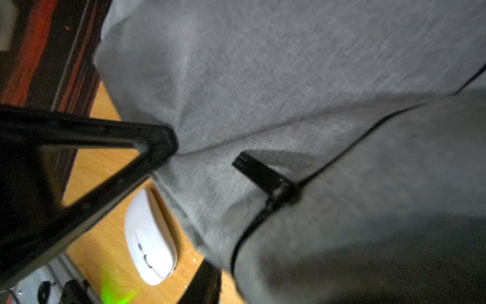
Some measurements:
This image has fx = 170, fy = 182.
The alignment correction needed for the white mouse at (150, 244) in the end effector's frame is 4.2 in to the left and 3.5 in down.
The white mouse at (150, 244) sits 6.1 in from the gripper's fingertips.
